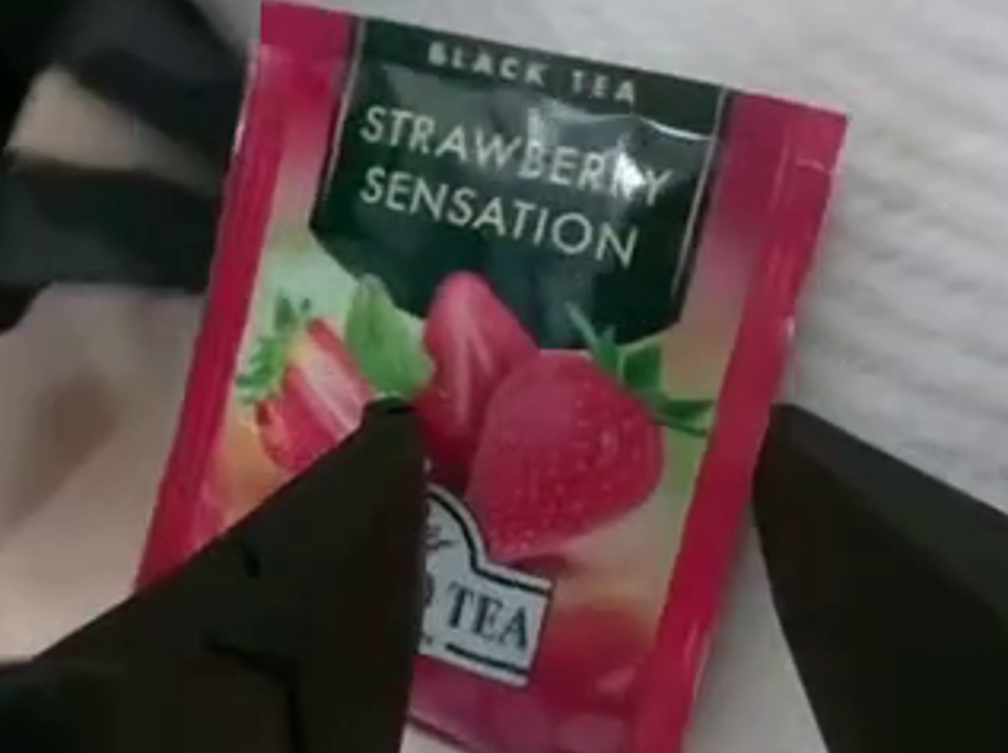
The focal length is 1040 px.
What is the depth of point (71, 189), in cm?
13.6
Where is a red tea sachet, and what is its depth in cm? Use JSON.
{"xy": [523, 217], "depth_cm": 10.8}
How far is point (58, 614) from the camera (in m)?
0.165
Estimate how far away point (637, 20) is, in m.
0.127
